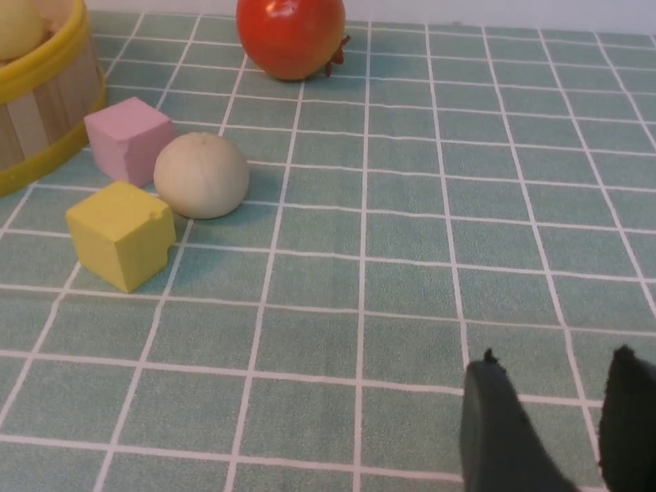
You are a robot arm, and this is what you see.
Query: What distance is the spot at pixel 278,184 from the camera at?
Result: 0.377 m
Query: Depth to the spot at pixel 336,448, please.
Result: 0.249 m
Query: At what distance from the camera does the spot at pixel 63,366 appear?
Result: 0.272 m
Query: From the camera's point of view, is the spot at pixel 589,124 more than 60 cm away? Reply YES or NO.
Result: NO
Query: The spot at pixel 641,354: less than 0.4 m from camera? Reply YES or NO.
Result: YES
